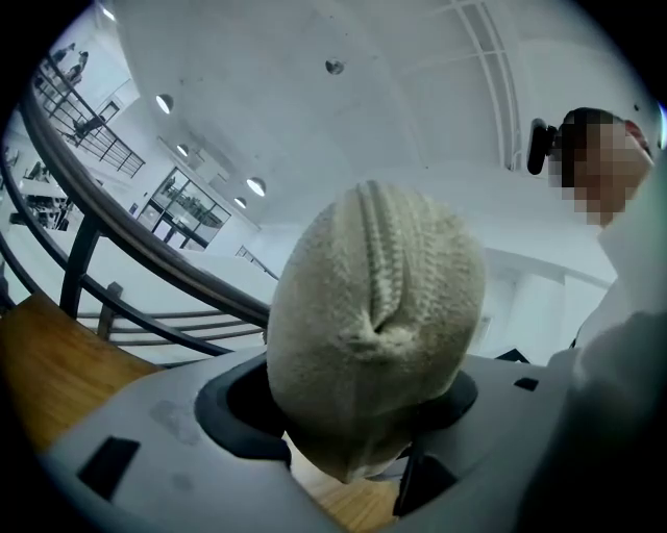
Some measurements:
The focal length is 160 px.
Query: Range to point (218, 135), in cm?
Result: approx. 330.7 centimeters
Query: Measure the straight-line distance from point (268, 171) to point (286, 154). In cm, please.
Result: approx. 115.3 centimeters
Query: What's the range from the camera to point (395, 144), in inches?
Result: approx. 83.0 inches
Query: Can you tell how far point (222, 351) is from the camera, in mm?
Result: approx. 435 millimeters
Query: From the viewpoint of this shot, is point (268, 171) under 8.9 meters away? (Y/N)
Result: Y
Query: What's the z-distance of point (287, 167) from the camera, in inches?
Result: approx. 149.2 inches
